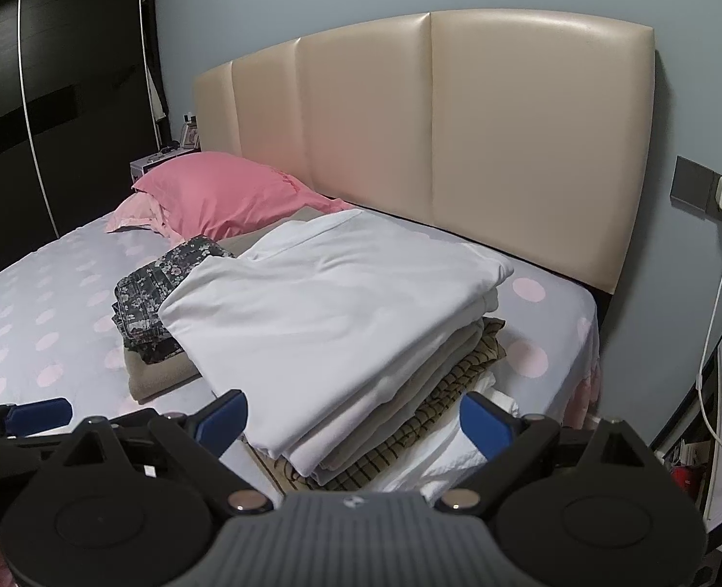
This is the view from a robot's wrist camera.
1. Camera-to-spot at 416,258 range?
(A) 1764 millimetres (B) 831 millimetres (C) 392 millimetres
(C)
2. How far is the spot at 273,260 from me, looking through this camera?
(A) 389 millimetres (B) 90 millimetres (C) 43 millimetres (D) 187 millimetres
(A)
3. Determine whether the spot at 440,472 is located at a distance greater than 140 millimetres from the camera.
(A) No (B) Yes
(B)
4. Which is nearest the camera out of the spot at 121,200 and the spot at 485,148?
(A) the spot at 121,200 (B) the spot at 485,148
(B)
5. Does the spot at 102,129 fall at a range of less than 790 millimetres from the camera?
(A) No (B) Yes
(A)
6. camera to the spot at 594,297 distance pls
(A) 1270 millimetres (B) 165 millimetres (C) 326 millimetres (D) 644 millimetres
(D)
